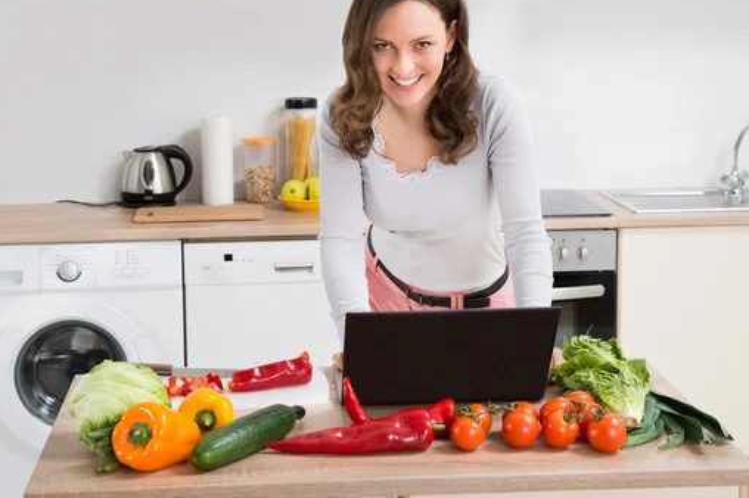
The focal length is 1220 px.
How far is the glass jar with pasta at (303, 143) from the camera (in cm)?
401.2
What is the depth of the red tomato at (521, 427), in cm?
183.6
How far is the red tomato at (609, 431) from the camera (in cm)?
180.9
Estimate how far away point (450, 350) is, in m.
1.92
